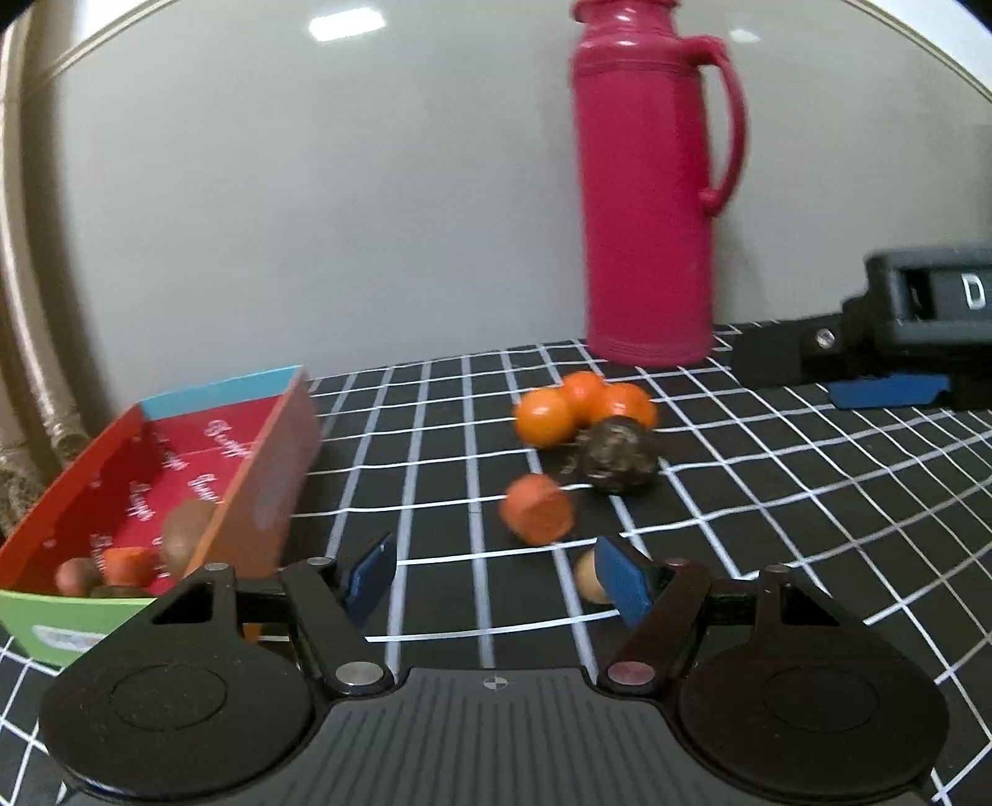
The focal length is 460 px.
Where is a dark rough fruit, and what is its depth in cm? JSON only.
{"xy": [616, 456], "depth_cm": 24.2}
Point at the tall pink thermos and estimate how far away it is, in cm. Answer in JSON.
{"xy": [651, 185], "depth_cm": 33.3}
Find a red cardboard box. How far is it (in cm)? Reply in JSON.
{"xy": [185, 484], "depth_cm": 29.7}
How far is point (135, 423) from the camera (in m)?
0.304
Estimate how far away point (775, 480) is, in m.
0.242
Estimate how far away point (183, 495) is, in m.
0.284
